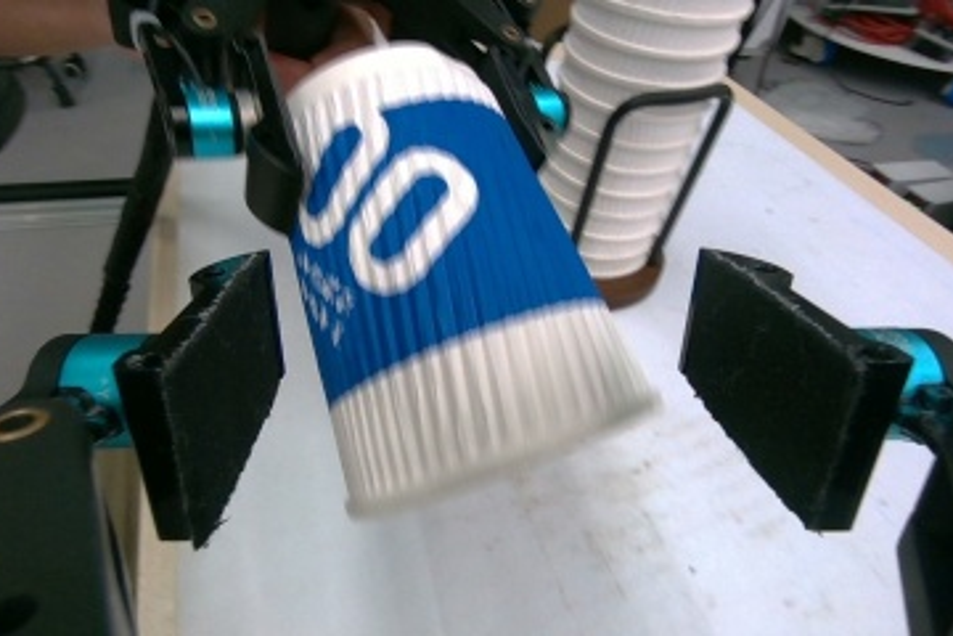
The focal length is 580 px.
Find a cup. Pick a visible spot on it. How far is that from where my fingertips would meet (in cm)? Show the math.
Where the fingertips would meet: pixel (482, 351), depth ≈ 11.2 cm
Cup: pixel (477, 369), depth ≈ 10.0 cm
Forward = object depth − fingertip depth = 10.0 − 11.2 = -1.2 cm
Right of the fingertips ≈ -0.2 cm
Down from the fingertips ≈ 0.3 cm
Straight-line distance = √(forward² + right² + down²) = √((-1.2)² + (-0.2)² + 0.3²) = 1.3 cm
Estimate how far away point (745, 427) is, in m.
0.09
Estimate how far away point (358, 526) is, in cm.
23.8
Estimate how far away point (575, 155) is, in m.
0.29
